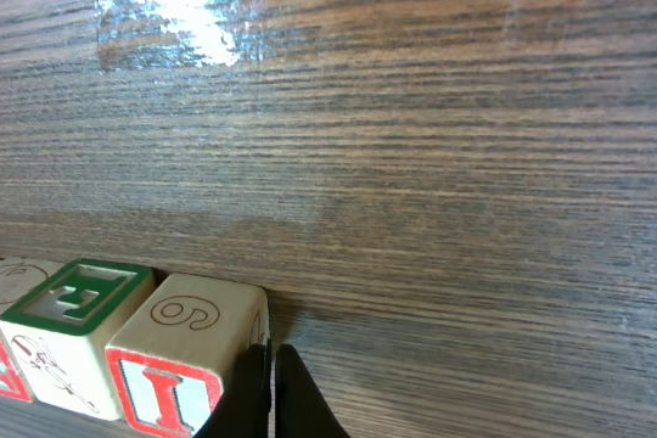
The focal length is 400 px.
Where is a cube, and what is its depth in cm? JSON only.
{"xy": [61, 323], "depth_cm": 9.3}
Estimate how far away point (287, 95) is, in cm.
8.1
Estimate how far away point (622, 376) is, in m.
0.085
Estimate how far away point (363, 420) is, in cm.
11.6
